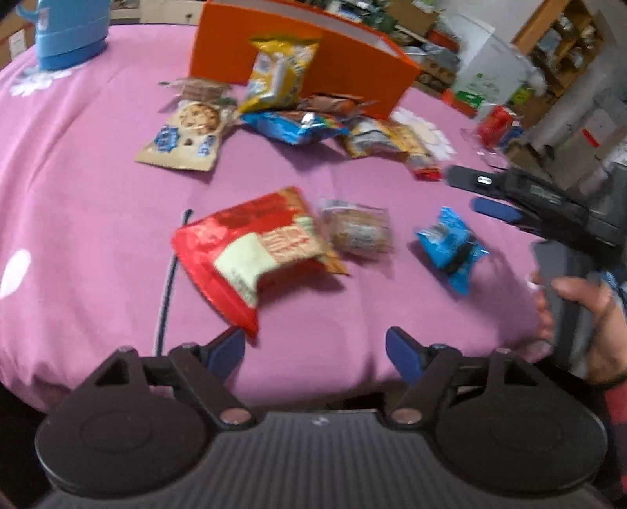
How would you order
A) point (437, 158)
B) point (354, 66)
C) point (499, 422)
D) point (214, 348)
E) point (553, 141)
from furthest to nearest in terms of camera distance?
point (553, 141)
point (437, 158)
point (354, 66)
point (214, 348)
point (499, 422)

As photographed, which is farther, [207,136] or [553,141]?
[553,141]

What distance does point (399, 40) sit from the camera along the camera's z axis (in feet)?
4.50

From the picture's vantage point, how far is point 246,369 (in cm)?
15.4

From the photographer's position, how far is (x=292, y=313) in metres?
0.18

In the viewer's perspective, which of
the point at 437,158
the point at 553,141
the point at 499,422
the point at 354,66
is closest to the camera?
the point at 499,422

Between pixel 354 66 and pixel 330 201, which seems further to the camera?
pixel 354 66

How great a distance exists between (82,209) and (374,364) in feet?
0.77

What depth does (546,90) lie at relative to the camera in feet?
6.47

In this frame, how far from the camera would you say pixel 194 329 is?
15.4cm

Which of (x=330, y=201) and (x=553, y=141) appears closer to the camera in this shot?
(x=330, y=201)

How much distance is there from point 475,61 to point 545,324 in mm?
2030

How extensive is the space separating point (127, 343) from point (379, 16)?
176.6 cm

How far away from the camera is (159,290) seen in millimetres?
156

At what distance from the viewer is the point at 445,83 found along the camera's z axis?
5.130 ft

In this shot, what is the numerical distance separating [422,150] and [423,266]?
0.575ft

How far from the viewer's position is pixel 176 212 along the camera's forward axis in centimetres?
18.8

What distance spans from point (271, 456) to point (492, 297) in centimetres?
30.3

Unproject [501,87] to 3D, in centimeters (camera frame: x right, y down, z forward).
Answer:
(134.4, -130.3, 159.8)

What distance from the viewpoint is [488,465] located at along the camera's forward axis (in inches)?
1.56

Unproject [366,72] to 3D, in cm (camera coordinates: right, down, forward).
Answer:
(5.6, -24.0, 31.4)

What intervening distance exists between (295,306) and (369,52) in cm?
31.1

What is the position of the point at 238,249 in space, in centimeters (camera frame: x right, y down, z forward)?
(-4.7, -0.7, 15.9)
